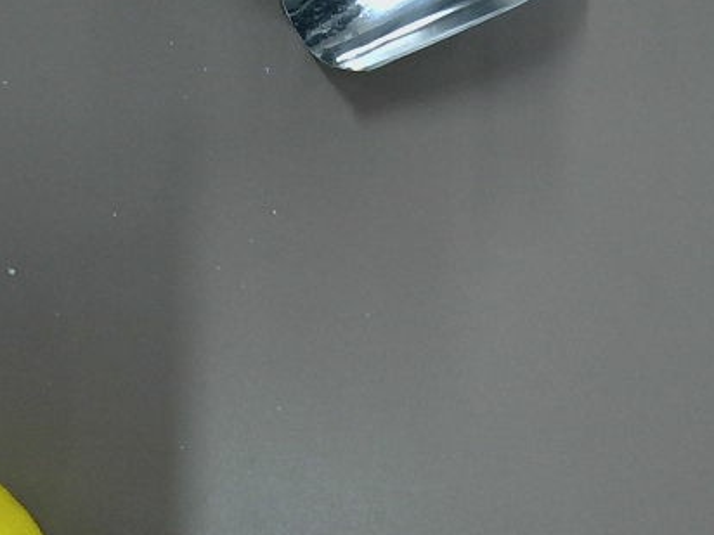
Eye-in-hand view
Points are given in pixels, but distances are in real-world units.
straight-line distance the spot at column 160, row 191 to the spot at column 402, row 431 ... 15 centimetres
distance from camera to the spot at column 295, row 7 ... 34 centimetres
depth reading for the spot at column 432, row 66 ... 35 centimetres
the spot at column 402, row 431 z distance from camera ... 36 centimetres
